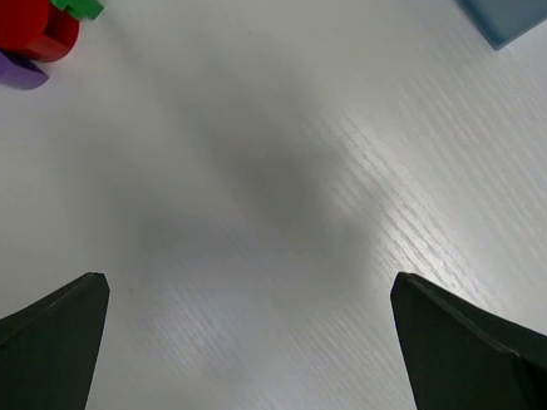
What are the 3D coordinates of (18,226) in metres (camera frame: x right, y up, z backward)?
(-0.142, -0.012, -0.268)

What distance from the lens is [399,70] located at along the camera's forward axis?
9.66 inches

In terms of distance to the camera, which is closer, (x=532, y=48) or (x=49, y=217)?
(x=532, y=48)

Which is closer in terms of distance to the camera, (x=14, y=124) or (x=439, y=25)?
(x=439, y=25)

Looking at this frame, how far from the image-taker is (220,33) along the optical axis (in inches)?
9.92

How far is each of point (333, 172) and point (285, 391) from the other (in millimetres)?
119

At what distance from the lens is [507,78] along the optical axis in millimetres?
241

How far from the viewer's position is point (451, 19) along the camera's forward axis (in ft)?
0.793

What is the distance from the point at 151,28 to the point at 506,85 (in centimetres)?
17.9

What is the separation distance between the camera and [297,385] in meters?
0.261

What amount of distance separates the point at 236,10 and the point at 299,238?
0.395 feet

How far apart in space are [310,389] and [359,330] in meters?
0.041

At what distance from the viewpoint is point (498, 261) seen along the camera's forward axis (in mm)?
247

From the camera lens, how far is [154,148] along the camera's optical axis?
0.259 m

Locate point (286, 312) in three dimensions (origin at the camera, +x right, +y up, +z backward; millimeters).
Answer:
(7, -57, -259)

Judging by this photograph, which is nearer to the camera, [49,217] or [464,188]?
[464,188]

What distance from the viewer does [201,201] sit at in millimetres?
259

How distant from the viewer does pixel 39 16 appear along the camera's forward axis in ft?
0.747

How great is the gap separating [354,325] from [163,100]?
15.3 cm

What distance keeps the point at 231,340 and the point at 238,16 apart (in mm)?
168

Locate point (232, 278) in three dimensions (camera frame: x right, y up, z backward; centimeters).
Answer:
(-2.2, -3.9, -26.0)
